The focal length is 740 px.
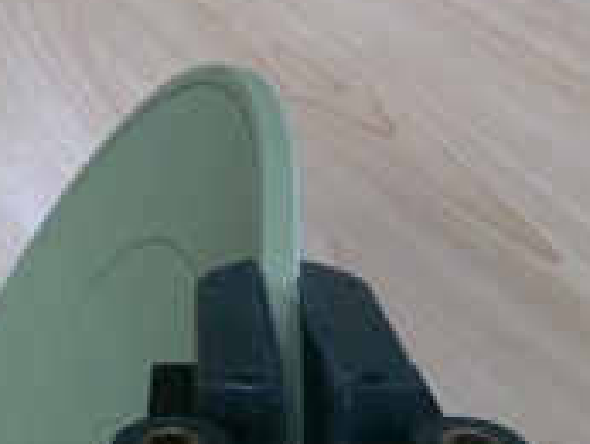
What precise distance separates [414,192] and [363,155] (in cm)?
2.3

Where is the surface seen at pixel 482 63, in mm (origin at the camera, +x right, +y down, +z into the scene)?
(71, -60, 299)

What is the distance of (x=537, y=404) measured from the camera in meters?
0.237

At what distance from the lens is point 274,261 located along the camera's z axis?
0.115 meters

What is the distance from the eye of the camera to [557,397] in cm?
23.8

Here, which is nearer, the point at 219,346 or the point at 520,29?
the point at 219,346

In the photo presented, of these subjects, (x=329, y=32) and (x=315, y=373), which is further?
(x=329, y=32)

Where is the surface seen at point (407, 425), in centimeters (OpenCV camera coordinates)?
(1.1, 2.1, 7.7)

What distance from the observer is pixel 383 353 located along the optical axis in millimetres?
84

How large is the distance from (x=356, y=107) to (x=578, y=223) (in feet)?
0.288

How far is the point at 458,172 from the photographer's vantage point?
0.902 ft

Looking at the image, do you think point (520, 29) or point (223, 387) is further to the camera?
point (520, 29)

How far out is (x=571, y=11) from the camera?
1.033ft

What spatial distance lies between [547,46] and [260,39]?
0.364 feet

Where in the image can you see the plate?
[144, 326]

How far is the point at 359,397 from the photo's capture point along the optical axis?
0.076 meters

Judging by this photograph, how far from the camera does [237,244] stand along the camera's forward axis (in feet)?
0.497
